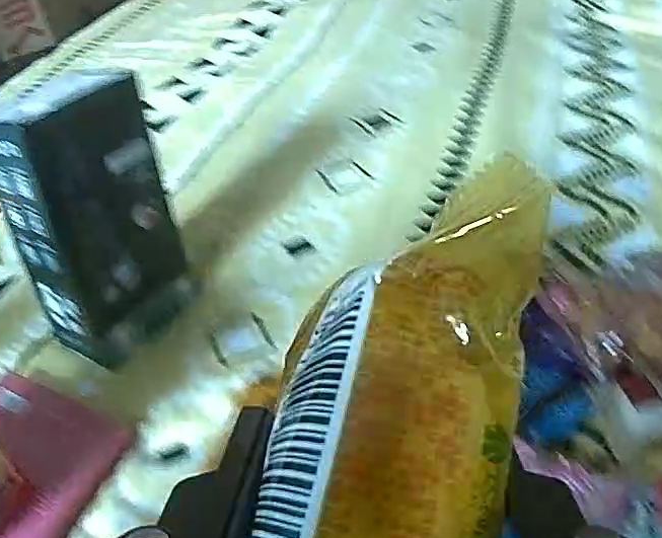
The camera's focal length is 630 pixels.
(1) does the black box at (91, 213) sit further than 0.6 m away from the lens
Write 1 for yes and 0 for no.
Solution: 0
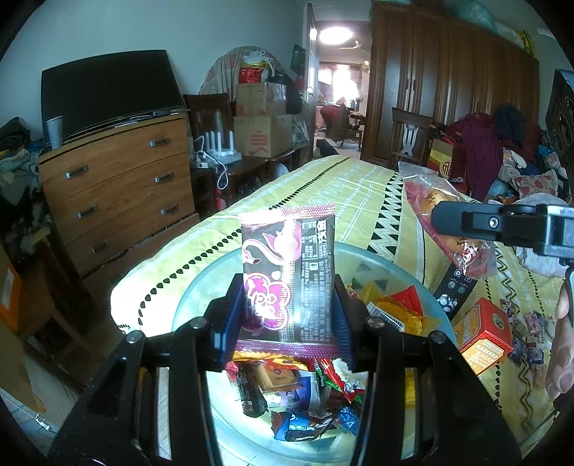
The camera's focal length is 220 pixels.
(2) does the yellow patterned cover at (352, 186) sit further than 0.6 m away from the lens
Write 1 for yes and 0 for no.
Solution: 1
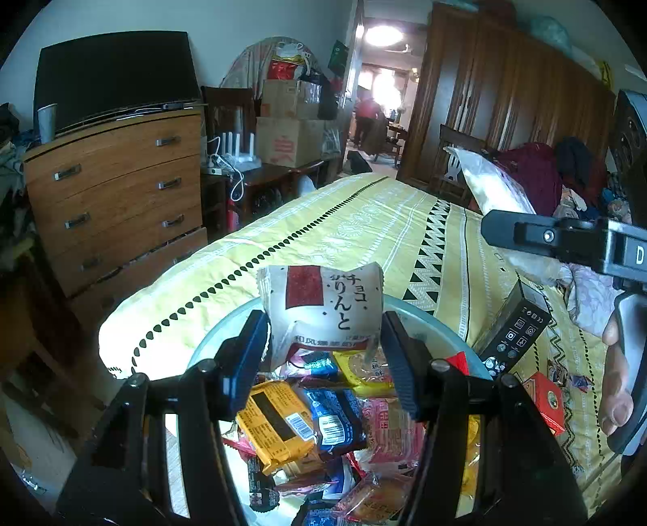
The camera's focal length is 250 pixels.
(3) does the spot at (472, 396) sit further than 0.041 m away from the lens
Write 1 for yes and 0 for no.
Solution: 1
